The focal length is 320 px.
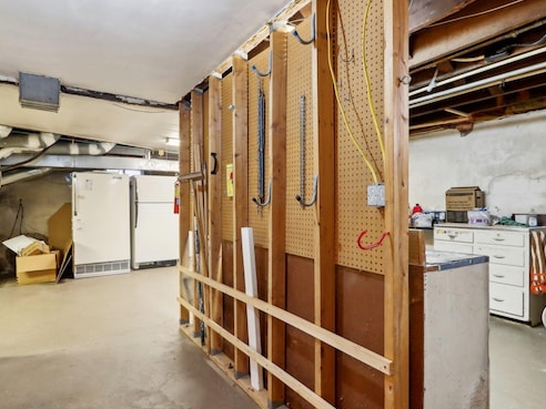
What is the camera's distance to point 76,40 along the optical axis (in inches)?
88.0

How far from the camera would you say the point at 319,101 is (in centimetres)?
162

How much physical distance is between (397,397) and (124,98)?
11.5ft

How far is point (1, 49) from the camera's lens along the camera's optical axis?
7.81ft

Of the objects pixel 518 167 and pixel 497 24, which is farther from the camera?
pixel 518 167

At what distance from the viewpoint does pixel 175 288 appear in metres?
5.07

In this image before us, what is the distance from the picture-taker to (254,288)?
2.21 meters

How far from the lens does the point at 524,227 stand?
3295 millimetres

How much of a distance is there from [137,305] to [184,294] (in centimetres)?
115

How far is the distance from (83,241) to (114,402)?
4.22m

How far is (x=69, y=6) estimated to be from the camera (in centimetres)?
184

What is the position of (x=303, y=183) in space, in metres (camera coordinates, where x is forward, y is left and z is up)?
(1.84, -0.18, 0.12)

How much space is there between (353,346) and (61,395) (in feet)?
7.09

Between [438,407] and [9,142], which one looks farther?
[9,142]

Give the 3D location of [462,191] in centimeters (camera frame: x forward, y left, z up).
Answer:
(411, -248, 17)

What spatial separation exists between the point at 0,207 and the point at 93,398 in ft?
17.8

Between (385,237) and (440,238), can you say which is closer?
(385,237)

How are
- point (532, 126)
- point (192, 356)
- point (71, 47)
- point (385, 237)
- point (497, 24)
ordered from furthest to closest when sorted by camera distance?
point (532, 126), point (192, 356), point (71, 47), point (497, 24), point (385, 237)

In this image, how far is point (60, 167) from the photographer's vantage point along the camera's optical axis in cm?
561

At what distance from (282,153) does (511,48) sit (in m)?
1.88

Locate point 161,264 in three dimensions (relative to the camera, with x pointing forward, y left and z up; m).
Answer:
(6.69, 2.30, -1.24)

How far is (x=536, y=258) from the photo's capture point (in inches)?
125

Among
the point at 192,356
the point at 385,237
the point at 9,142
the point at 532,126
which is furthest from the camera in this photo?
the point at 9,142
